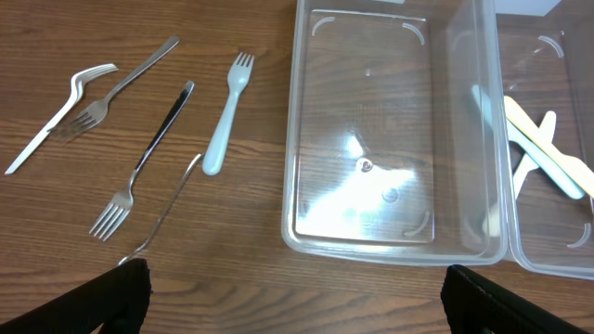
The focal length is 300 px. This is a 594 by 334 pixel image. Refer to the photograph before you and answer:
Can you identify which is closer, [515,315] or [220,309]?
[515,315]

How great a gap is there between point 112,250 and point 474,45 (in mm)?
433

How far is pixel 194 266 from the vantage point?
1.056 ft

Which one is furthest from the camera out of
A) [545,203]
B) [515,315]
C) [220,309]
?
[545,203]

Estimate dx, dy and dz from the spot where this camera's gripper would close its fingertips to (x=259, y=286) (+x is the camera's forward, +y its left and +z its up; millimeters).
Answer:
(225, 41, -92)

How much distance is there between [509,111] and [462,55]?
0.321 feet

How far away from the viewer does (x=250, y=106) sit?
1.198ft

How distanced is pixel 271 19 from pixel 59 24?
10.60 inches

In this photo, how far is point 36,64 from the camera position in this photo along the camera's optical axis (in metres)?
0.37

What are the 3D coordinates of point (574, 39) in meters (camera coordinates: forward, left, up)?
(0.403, -0.372, 0.174)

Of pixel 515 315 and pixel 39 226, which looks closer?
pixel 515 315

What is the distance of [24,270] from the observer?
12.37 inches

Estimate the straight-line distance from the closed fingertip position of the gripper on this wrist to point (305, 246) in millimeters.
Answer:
146

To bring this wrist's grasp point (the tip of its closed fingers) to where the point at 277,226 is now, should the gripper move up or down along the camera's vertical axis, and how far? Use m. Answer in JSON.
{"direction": "down", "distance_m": 0.031}

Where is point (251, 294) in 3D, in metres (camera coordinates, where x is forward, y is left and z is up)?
(0.318, 0.049, -0.134)

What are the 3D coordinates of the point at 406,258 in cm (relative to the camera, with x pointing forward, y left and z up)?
(24.1, -8.7, -7.2)

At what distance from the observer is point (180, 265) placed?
0.32 metres

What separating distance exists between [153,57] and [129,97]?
0.06 metres

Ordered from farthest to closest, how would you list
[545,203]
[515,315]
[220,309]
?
[545,203], [220,309], [515,315]

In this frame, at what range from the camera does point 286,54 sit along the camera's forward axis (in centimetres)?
38.3

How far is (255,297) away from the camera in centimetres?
31.8

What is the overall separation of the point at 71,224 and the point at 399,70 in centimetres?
42.5

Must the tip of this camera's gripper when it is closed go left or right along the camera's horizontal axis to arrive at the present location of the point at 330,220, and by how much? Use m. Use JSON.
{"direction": "right", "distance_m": 0.037}

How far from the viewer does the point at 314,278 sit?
0.32 metres

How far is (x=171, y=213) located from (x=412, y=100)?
12.45 inches

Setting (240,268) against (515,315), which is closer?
(515,315)

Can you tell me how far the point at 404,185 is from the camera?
35.1 cm
